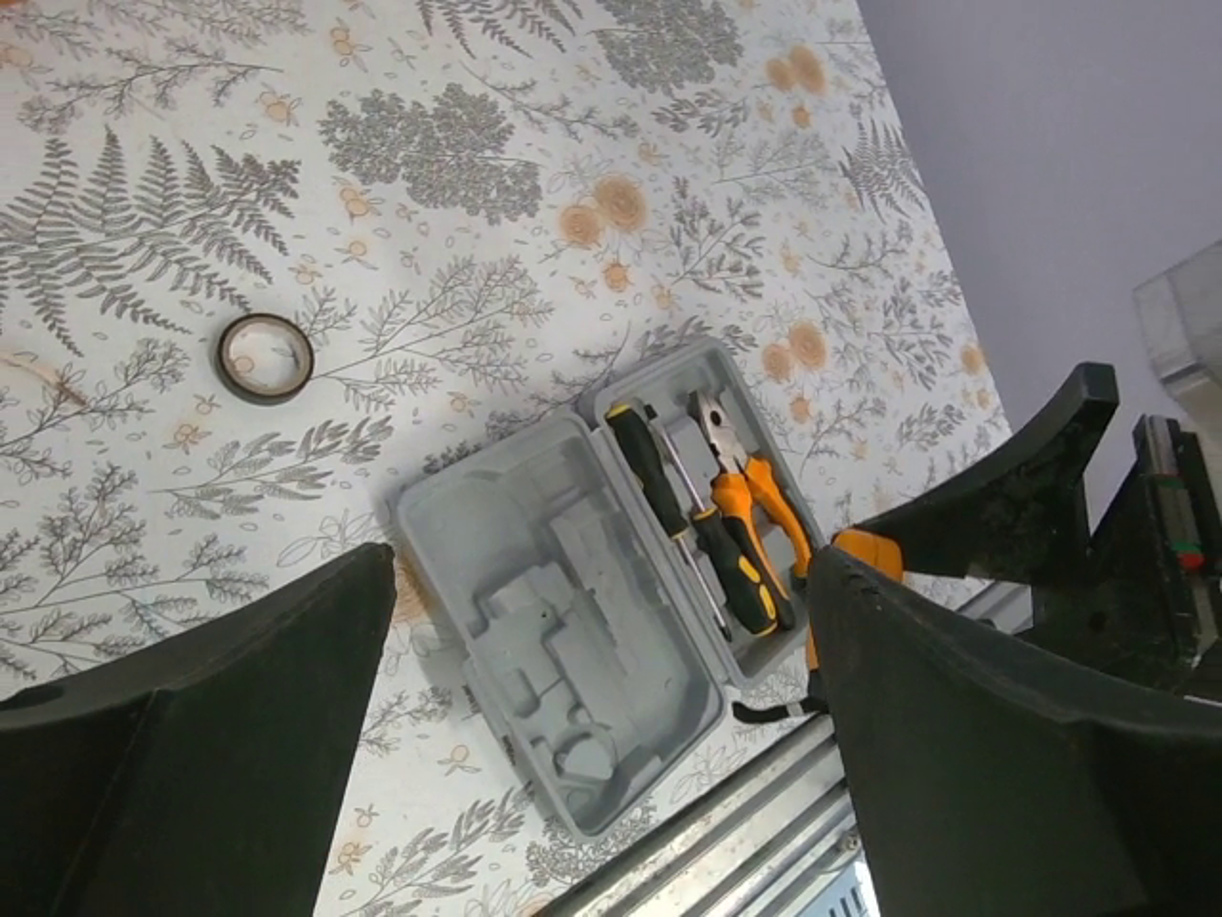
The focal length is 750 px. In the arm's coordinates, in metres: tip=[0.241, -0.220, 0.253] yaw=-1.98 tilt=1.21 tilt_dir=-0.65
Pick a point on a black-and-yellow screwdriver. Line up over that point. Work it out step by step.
Black-and-yellow screwdriver: at (753, 602)
Where the gripper would land: (323, 621)
Error right in the picture ~ 0.239 m
Error up in the picture ~ 0.019 m
Picture right, in the arm's axes = (cos(yaw), sin(yaw)) = (cos(-1.98), sin(-1.98)) = (-0.398, -0.917)
Picture up, in the arm's axes = (-sin(yaw), cos(yaw)) = (0.917, -0.398)
Move = error right * picture right + error up * picture up = 0.239 * (-0.398, -0.917) + 0.019 * (0.917, -0.398) = (-0.078, -0.227) m
Goal = tip + move = (0.241, -0.220) + (-0.078, -0.227) = (0.163, -0.447) m
Distance to move = sqrt((-0.078)**2 + (-0.227)**2) = 0.240 m
Lined up before moving (within 0.02 m)? 0.240 >= 0.02, so no
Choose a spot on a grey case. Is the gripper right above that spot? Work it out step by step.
Grey case: at (600, 663)
Where the gripper would land: (323, 621)
Error right in the picture ~ 0.141 m
Error up in the picture ~ -0.017 m
Picture right, in the arm's axes = (cos(yaw), sin(yaw)) = (cos(-1.98), sin(-1.98)) = (-0.398, -0.917)
Picture up, in the arm's axes = (-sin(yaw), cos(yaw)) = (0.917, -0.398)
Move = error right * picture right + error up * picture up = 0.141 * (-0.398, -0.917) + (-0.017) * (0.917, -0.398) = (-0.072, -0.123) m
Goal = tip + move = (0.241, -0.220) + (-0.072, -0.123) = (0.169, -0.343) m
Distance to move = sqrt((-0.072)**2 + (-0.123)**2) = 0.143 m
Lined up (within 0.02 m)? 0.143 >= 0.02, so no
